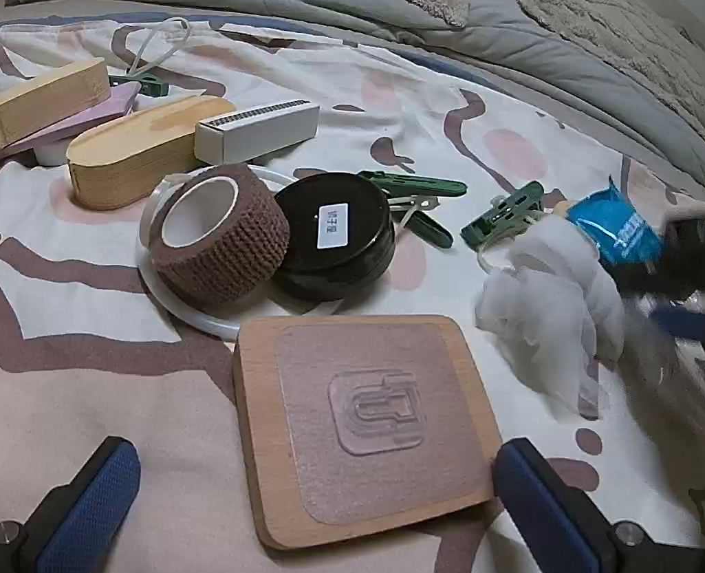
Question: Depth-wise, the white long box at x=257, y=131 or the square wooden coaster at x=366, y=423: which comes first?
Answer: The square wooden coaster is closer.

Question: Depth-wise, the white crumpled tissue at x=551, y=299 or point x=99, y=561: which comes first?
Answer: Point x=99, y=561 is closer.

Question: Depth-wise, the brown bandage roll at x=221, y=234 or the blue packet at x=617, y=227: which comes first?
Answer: The brown bandage roll is closer.

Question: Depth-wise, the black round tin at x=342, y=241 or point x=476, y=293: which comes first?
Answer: The black round tin at x=342, y=241 is closer.

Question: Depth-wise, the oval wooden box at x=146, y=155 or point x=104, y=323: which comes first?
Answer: Point x=104, y=323 is closer.

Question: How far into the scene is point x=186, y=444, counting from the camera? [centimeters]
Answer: Approximately 9.8 centimeters.

